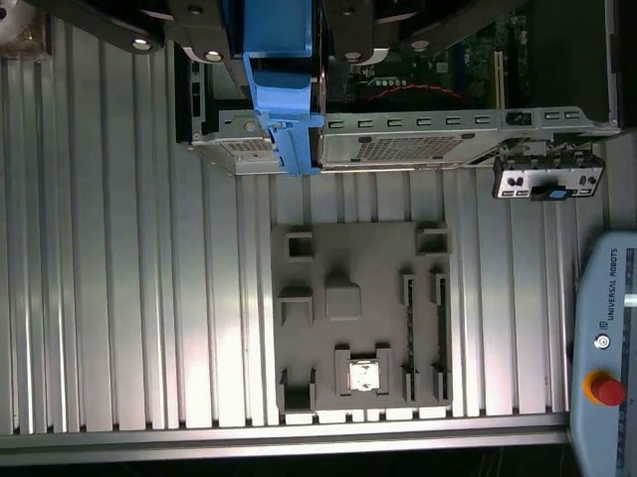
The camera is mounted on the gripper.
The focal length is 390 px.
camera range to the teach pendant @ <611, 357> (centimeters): 42.8
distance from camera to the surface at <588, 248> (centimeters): 46.5
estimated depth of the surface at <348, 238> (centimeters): 46.0
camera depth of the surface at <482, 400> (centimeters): 46.6
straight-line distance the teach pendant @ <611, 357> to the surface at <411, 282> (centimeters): 23.4
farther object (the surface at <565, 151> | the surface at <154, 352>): surface at <154, 352>
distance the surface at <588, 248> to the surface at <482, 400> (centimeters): 22.2
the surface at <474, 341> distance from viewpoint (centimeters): 46.6
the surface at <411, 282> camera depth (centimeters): 43.7
